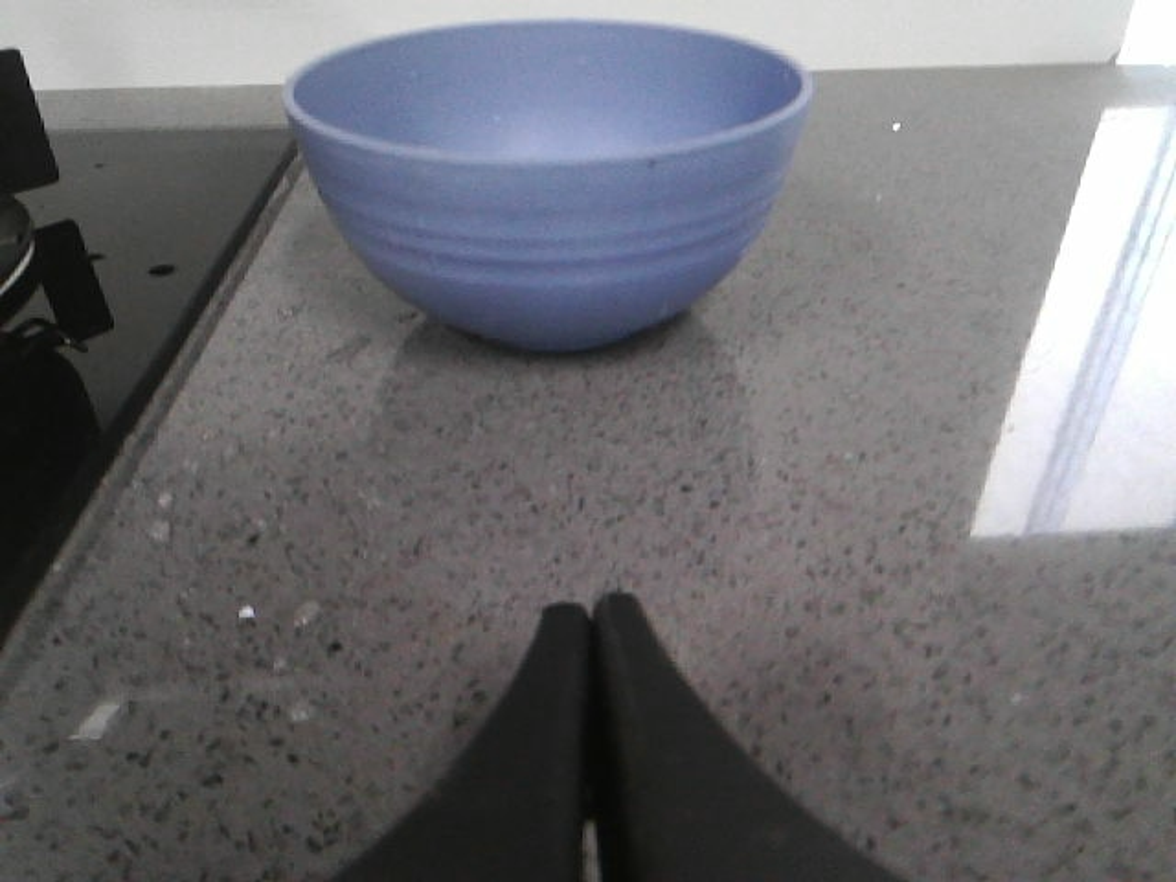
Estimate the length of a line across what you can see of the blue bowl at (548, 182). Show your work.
Actual size ≈ 12.3 cm
Edges: (316, 186), (780, 186)
Size in pixels = 780 - 316 = 464 px
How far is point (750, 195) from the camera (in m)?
0.230
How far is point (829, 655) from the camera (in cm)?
17.8
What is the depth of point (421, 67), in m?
0.309
